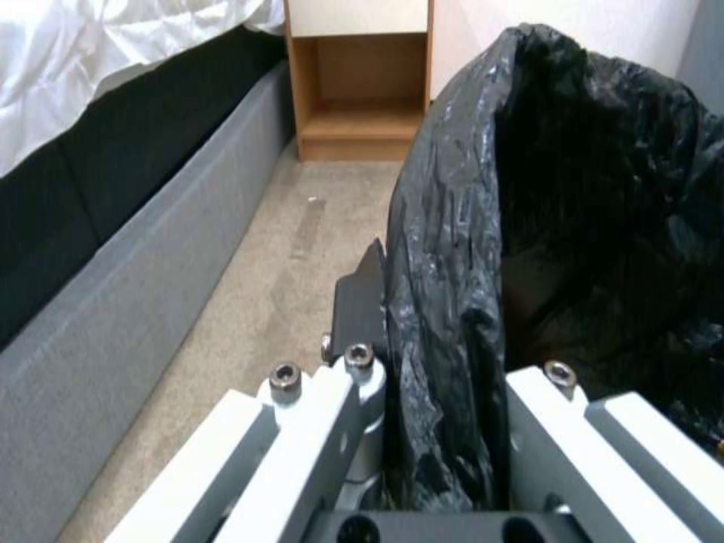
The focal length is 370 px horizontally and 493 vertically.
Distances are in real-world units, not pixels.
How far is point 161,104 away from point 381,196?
534 millimetres

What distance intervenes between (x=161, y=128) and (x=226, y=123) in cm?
23.4

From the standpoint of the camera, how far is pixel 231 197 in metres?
0.806

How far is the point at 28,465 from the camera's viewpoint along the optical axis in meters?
0.389

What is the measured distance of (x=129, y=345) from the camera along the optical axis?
0.520 meters

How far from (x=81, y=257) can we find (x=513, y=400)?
1.851 feet

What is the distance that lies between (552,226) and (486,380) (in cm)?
12.6

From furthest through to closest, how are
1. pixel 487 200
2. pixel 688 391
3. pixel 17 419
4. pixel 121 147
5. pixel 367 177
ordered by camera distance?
pixel 367 177 → pixel 121 147 → pixel 17 419 → pixel 688 391 → pixel 487 200

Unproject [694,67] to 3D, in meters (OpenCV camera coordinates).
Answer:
(1.013, -0.466, 1.119)

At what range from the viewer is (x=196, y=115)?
0.731m

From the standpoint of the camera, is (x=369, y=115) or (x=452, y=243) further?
(x=369, y=115)

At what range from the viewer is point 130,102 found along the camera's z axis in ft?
1.818

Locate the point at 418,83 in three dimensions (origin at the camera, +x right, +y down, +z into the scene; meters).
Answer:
(0.199, -0.498, 1.303)

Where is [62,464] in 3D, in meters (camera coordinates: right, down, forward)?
(-0.350, 0.169, 0.426)

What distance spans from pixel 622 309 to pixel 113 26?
0.568 metres

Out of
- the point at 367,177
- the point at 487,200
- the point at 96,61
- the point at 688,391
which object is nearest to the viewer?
the point at 487,200

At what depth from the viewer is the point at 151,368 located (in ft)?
1.844

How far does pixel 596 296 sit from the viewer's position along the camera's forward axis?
0.654 ft

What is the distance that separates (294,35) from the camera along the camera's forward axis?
0.994 m

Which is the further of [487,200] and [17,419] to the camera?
[17,419]

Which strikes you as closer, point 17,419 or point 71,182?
point 17,419

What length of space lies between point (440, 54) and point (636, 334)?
112.3cm

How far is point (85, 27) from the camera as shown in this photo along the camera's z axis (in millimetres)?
410
